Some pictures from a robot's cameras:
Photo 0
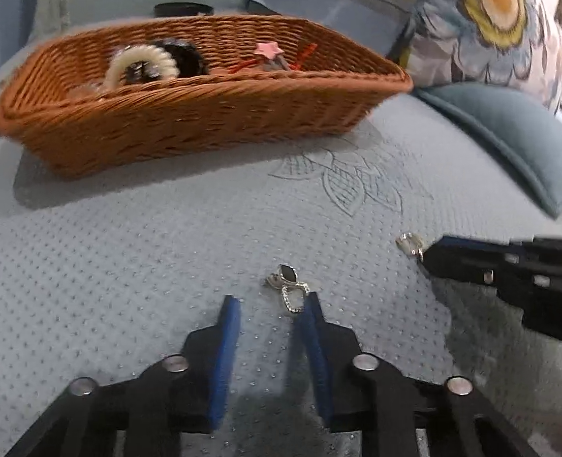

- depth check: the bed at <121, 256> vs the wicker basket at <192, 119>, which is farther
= wicker basket
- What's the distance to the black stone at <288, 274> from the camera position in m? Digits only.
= 0.142
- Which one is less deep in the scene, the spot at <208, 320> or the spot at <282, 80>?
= spot at <208, 320>
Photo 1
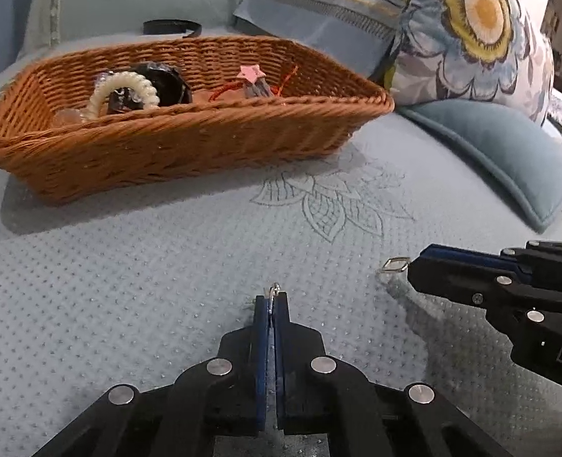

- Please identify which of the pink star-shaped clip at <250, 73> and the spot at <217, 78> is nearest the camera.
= pink star-shaped clip at <250, 73>
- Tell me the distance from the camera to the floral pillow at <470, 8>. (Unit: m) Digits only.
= 0.311
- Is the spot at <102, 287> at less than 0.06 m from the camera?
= No.
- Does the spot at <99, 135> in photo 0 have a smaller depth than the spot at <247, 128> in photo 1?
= Yes.
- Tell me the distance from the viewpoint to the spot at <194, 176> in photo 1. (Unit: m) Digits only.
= 0.203
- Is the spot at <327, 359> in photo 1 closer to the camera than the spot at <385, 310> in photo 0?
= Yes.
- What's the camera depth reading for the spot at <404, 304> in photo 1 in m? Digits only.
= 0.155
